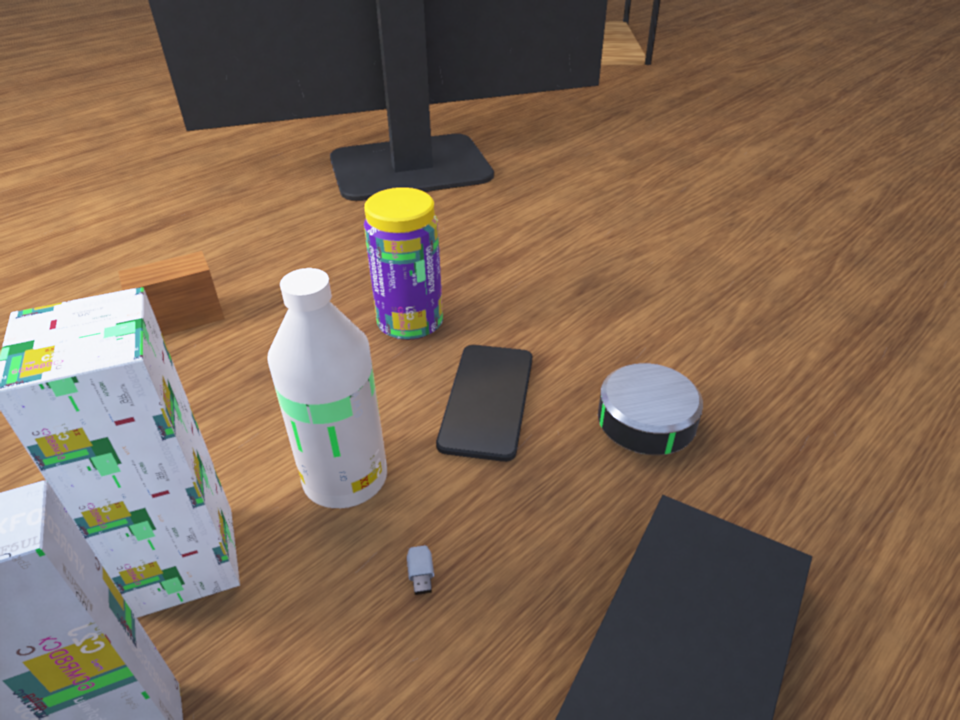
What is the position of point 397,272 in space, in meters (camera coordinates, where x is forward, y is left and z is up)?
(0.627, 0.076, 0.081)

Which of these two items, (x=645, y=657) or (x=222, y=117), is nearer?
(x=645, y=657)

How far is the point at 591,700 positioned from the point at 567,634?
0.212ft

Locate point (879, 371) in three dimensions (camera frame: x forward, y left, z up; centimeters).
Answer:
(64.3, -38.0, -1.1)

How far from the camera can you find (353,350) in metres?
0.45

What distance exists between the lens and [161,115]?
116.8cm

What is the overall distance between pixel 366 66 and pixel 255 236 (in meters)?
0.27

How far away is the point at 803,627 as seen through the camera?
44.8cm

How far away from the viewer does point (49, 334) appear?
1.173 feet

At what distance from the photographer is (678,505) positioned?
0.49 metres

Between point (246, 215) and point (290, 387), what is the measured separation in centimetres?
52.1

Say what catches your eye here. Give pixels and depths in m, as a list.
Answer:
- USB stick (420,569): 0.475 m
- monitor (375,71): 0.895 m

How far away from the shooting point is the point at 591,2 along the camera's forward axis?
0.92 m

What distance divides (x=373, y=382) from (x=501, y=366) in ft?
0.60

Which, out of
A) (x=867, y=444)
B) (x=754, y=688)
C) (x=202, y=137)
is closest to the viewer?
(x=754, y=688)

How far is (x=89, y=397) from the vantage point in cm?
34.3

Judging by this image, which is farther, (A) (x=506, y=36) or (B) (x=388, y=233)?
(A) (x=506, y=36)

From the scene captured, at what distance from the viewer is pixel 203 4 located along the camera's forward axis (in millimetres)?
794
